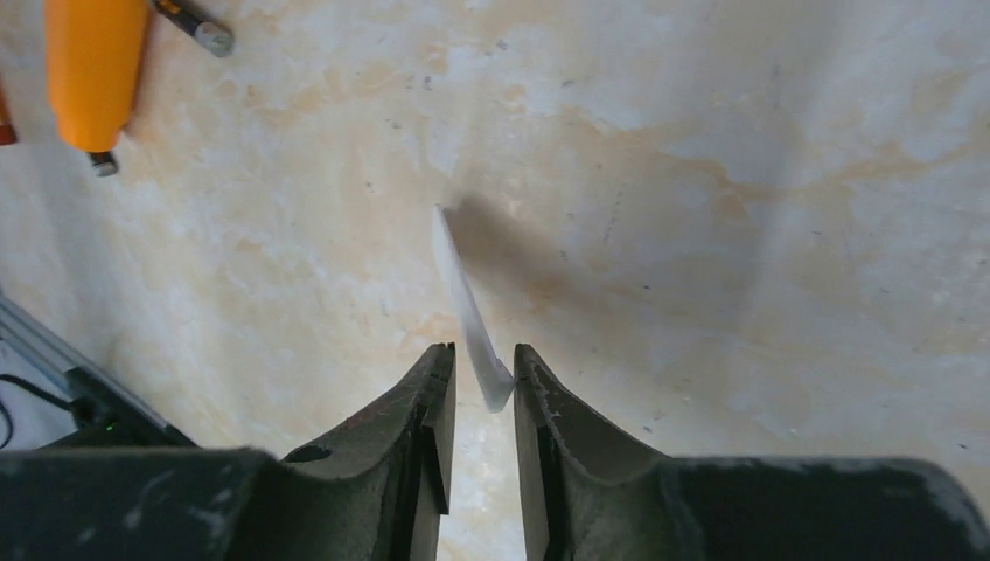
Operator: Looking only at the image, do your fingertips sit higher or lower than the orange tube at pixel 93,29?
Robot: lower
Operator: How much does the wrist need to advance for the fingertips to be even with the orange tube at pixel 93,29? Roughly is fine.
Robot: 126 mm
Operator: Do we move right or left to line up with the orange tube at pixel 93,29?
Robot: left
